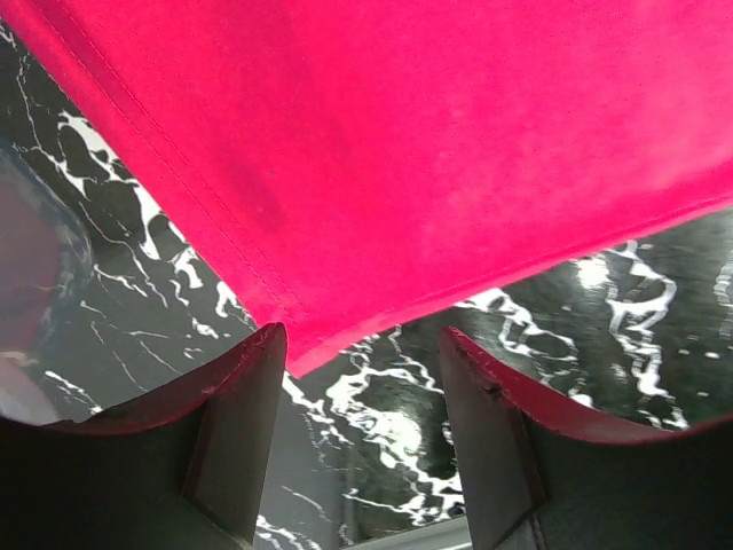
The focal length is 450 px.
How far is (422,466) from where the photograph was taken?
0.879ft

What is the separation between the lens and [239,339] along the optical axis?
0.205 meters

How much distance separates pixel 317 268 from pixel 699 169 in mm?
145

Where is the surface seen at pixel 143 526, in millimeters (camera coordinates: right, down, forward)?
(-32, 35, 62)

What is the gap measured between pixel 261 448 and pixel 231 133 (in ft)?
0.328

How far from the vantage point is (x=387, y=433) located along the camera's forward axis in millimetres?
248

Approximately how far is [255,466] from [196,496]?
0.041m

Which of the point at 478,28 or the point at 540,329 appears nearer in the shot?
the point at 478,28

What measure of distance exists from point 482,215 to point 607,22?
0.070 metres

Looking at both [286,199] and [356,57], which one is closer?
[356,57]

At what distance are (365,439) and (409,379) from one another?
0.177 feet

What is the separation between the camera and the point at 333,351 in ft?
0.654

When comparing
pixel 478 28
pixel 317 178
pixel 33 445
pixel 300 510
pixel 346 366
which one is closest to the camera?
pixel 33 445

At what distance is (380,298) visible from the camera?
189 millimetres

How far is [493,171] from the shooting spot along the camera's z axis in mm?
158

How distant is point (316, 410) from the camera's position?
0.775 ft

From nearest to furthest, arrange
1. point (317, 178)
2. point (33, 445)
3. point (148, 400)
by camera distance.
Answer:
point (33, 445)
point (148, 400)
point (317, 178)

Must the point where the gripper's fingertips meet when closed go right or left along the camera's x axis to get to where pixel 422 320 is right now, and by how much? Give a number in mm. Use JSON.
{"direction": "right", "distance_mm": 26}

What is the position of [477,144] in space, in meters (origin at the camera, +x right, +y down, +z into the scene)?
(0.037, -0.046, 0.152)

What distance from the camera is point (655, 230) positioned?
16.9 cm

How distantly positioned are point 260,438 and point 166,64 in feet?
0.375

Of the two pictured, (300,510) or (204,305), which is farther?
(300,510)

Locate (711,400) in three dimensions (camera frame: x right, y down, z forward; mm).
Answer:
(183, 65, 236)

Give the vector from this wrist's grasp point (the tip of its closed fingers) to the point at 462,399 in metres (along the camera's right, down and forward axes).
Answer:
(0.026, 0.012, -0.034)

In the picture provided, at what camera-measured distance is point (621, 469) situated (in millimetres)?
46

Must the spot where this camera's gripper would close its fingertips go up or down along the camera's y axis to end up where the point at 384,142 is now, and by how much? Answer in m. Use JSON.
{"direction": "up", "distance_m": 0.066}

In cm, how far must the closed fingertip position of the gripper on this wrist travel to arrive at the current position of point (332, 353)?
5.4
